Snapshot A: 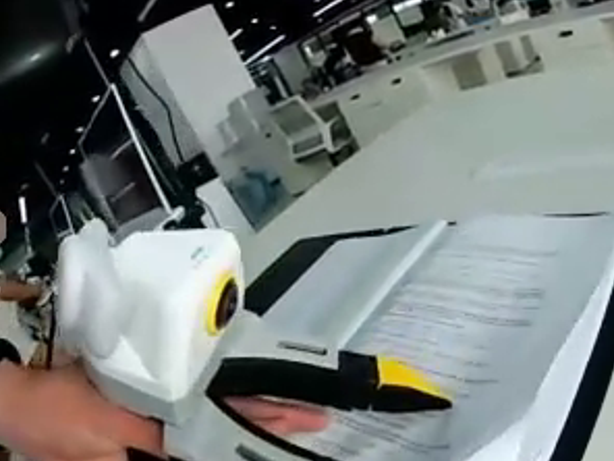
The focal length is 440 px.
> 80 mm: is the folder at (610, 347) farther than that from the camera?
yes
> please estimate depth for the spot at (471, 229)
about 374 mm
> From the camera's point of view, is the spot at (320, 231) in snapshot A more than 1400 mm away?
no
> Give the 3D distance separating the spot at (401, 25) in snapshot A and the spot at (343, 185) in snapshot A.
about 5267 mm
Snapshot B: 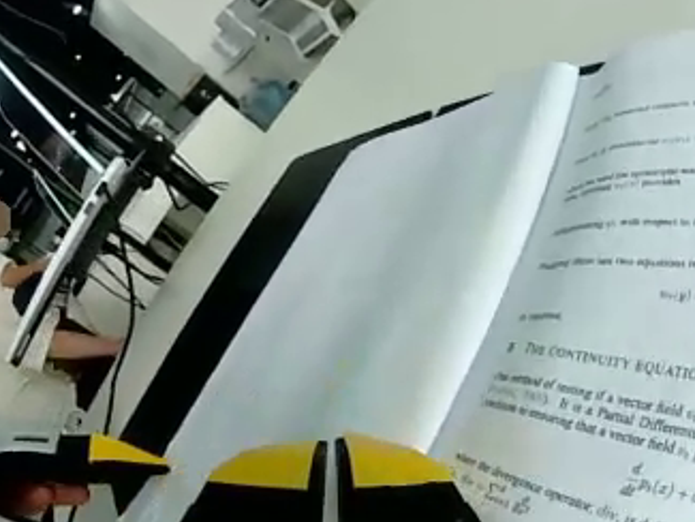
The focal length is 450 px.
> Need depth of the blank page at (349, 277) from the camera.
about 212 mm
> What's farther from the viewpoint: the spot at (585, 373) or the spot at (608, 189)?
the spot at (608, 189)
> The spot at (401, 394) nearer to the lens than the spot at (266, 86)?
yes
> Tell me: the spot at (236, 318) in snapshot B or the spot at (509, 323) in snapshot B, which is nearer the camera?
the spot at (509, 323) in snapshot B
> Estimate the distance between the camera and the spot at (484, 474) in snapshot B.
about 97 mm
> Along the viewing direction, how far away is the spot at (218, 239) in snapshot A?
about 183 mm
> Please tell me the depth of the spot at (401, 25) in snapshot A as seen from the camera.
about 5254 mm
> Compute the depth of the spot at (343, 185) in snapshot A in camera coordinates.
about 818 mm
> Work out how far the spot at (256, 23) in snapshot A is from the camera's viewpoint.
about 5400 mm
